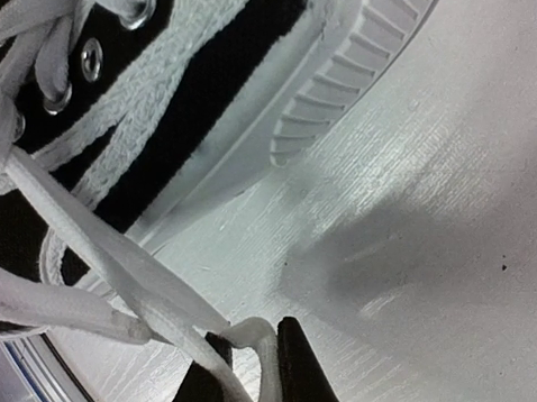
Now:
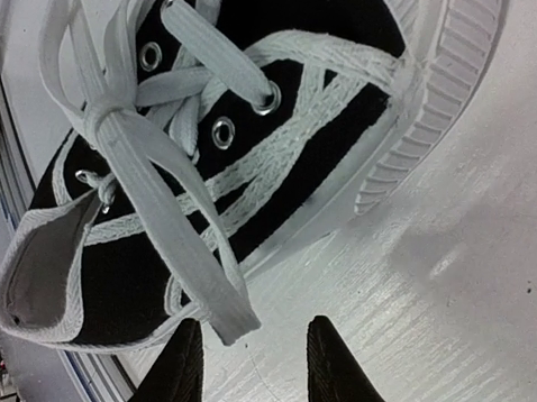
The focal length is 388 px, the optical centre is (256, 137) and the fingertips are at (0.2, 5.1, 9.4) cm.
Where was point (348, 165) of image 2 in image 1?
[252, 97]
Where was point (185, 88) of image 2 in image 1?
[53, 6]
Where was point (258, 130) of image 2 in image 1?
[127, 51]
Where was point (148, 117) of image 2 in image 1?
[12, 50]
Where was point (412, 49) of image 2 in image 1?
out of view
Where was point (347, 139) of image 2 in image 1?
[248, 58]
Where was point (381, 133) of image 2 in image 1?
[299, 48]
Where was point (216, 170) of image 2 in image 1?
[82, 110]
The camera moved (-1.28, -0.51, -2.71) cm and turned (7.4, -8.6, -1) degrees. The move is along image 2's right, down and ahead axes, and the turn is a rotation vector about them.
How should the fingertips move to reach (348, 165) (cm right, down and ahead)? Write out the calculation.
In image 1: (252, 97)
Lens distortion: small
With the camera's turn undone = (252, 97) rotated by (-7.4, 8.6, 1) degrees = (311, 148)
Shift in x = 311 - 348 = -37 px
Pixels from centre = 311 - 256 = 55 px
Depth = (focal length · move right - pixels from centre · move ahead) / shift = (388 · (-1.28) - 55 · (-2.71)) / (-37) = (-496.64 - (-149.05)) / (-37) = -347.59 / (-37) = 9.4 cm
Right of the camera = (x - centre x) · depth / focal length = (348 - 256) · 9.4 / 388 = 2.2 cm
Down from the camera = (y - centre y) · depth / focal length = (165 - 137) · 9.4 / 388 = 0.7 cm
Offset = (right, down, depth) - fingertips = (2.2, 0.7, 9.4) - (0.2, 5.1, 9.4) = (2.0, -4.4, 0.0) cm
Would the fingertips close on that exact spot? no
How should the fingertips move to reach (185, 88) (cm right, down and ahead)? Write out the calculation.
In image 1: (53, 6)
Lens distortion: too large to triangulate
Depth ≈ 10.3 cm
Right of the camera = (x - centre x) · depth / focal length = (185 - 256) · 10.3 / 388 = -1.9 cm
Down from the camera = (y - centre y) · depth / focal length = (88 - 137) · 10.3 / 388 = -1.3 cm
Offset = (right, down, depth) - fingertips = (-1.9, -1.3, 10.3) - (0.2, 5.1, 9.4) = (-2.1, -6.4, 0.9) cm
Would the fingertips close on that exact spot? no
